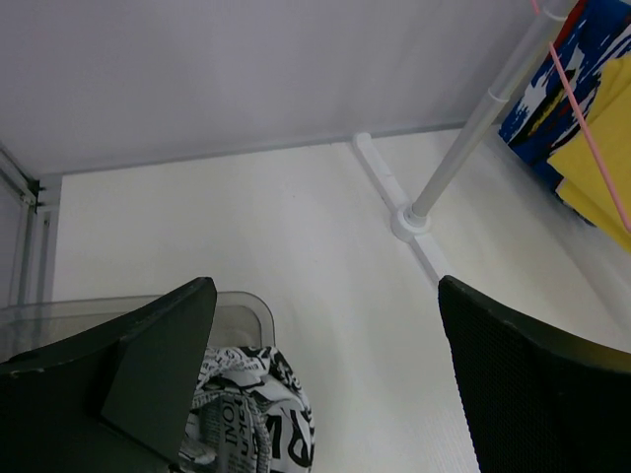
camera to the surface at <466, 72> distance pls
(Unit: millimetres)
652 mm.
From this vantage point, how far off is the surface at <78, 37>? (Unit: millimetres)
440 mm.
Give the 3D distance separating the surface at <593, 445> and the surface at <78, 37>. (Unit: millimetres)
563 mm.
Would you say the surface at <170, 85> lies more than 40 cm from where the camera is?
Yes.
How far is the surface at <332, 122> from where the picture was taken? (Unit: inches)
26.3 in.
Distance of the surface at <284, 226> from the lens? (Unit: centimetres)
58.2 cm.
